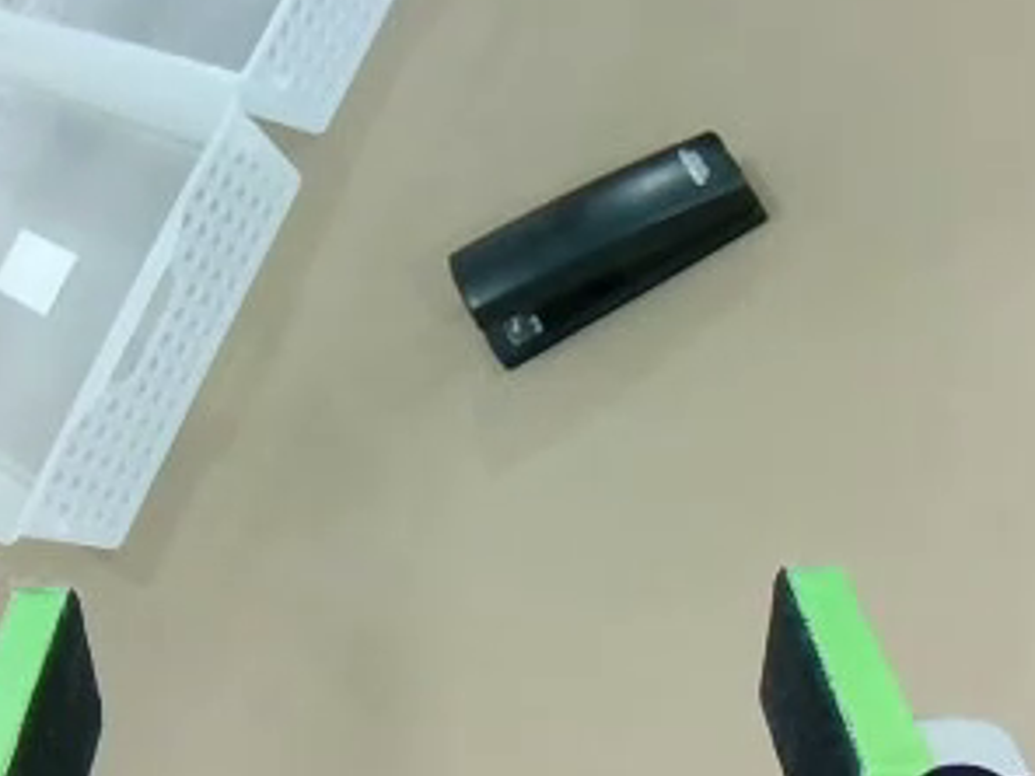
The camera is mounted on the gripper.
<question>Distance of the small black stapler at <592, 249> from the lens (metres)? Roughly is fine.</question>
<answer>~0.46 m</answer>
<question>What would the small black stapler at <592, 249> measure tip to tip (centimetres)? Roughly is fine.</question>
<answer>~11 cm</answer>
